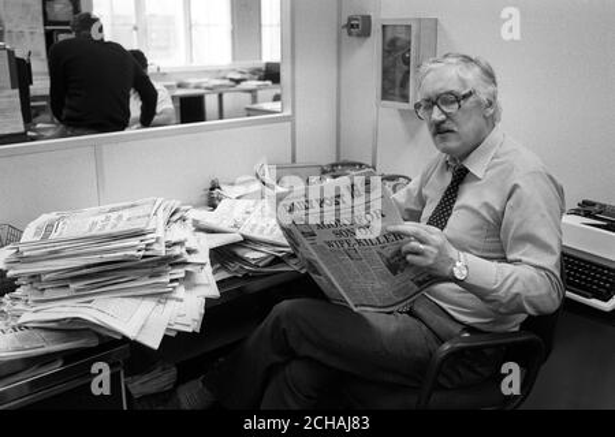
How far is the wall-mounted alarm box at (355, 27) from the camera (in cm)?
228.5
